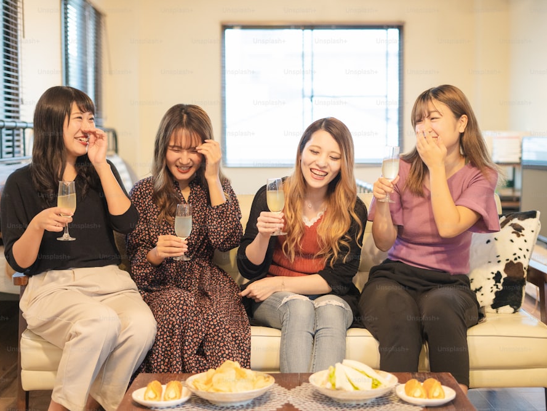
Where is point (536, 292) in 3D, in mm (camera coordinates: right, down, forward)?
(1721, 568, 4120)

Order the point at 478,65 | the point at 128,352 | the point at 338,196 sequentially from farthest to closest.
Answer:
the point at 478,65 > the point at 338,196 > the point at 128,352

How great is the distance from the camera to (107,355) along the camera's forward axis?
205 centimetres

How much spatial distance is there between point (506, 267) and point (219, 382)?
1.38 metres

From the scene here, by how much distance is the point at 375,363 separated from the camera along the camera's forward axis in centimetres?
219

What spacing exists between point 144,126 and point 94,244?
4577 millimetres

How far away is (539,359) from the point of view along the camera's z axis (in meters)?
2.20

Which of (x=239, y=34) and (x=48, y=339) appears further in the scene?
(x=239, y=34)

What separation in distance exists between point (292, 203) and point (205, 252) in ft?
1.31

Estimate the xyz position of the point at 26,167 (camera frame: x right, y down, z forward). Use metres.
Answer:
(-0.93, -0.14, 2.35)

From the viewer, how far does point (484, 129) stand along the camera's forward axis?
678 cm

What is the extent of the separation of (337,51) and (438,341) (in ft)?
16.9

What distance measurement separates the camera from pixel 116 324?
202 cm

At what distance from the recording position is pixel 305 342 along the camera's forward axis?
208cm

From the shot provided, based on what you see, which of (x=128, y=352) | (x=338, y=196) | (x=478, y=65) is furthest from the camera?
(x=478, y=65)

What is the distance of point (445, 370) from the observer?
208cm

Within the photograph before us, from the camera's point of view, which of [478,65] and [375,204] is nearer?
[375,204]

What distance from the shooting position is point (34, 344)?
2.16m

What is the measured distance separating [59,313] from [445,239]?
143 centimetres

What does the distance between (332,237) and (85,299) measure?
0.91 meters

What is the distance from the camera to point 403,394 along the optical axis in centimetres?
158

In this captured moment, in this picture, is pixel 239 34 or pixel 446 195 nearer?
pixel 446 195

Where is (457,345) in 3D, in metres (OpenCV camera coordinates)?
(0.61, 0.47, 2.10)
